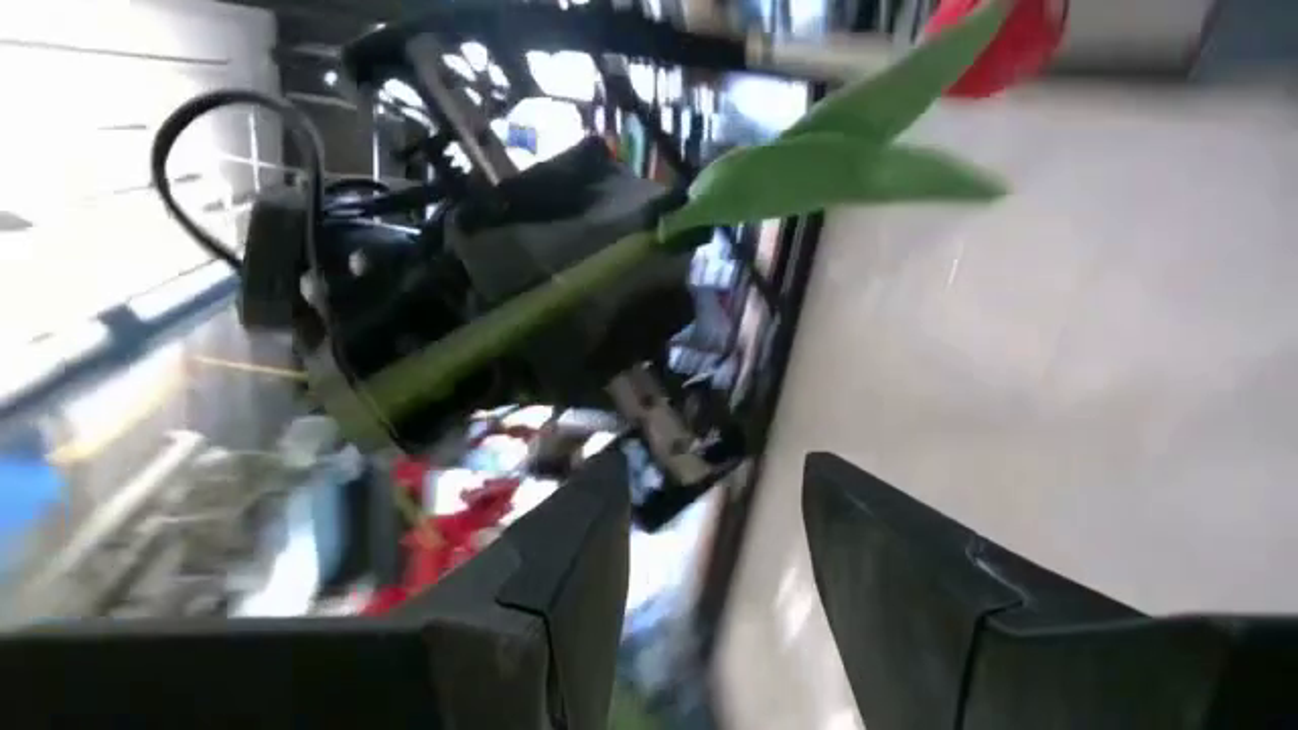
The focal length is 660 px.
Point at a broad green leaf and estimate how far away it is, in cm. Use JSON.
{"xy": [796, 175], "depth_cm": 15.9}
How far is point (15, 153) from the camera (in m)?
2.80
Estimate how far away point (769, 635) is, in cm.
67.1
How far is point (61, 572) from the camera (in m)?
2.96
